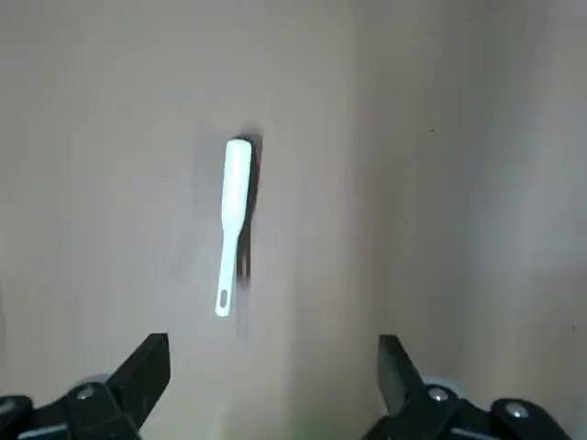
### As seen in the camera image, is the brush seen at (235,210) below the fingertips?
no

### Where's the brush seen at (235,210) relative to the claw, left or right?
left

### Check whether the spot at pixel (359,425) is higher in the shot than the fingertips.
no

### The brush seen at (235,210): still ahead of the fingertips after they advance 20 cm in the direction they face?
yes

